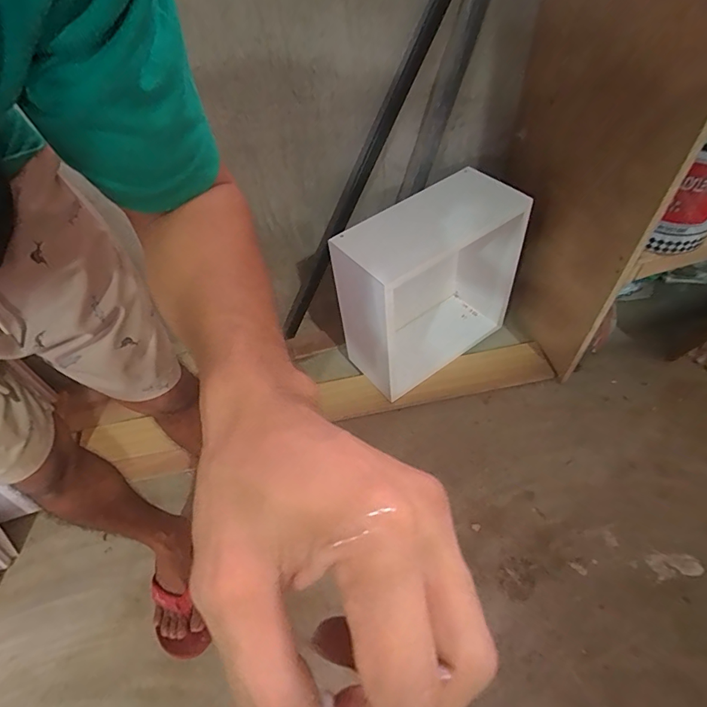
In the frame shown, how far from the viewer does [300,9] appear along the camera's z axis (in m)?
0.709

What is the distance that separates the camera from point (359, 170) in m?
0.927

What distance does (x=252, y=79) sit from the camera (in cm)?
75.0

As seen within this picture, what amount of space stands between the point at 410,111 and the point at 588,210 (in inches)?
15.71

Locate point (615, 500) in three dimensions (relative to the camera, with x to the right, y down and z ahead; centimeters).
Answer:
(54.7, 30.6, 89.7)

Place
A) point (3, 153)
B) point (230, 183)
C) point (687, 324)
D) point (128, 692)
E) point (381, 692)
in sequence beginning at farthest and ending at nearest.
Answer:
1. point (687, 324)
2. point (128, 692)
3. point (3, 153)
4. point (230, 183)
5. point (381, 692)

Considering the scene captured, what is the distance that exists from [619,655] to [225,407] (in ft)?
2.999

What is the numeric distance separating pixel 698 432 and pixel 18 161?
1256 millimetres

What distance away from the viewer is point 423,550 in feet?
0.440

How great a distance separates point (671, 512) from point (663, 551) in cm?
8.4

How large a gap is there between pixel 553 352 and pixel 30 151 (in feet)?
3.317

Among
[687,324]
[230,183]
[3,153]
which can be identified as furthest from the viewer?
[687,324]

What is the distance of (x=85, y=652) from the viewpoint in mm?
809

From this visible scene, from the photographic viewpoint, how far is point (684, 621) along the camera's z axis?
2.483 ft

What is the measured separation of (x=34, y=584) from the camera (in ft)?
2.900

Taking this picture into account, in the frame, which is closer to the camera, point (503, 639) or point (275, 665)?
point (275, 665)

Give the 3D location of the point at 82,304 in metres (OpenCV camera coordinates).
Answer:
(-0.302, -0.054, 0.480)

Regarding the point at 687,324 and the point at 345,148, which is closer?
the point at 345,148

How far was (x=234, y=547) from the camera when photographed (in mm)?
134

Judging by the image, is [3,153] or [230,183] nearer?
[230,183]

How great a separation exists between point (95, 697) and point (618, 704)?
0.898 m

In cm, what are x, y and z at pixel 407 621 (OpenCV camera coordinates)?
(1.5, 7.2, 11.6)

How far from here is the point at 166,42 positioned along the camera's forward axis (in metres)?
0.232
